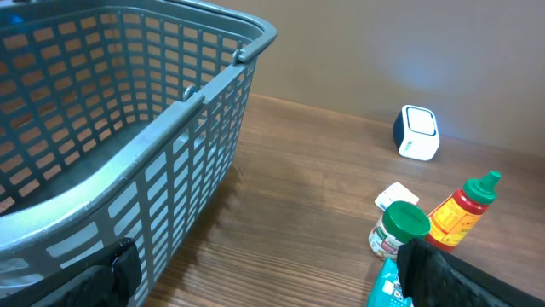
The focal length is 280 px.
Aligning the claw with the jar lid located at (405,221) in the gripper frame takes 20.1 centimeters to the right and 20.3 centimeters down.
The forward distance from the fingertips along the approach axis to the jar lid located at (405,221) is 26.0 centimeters.
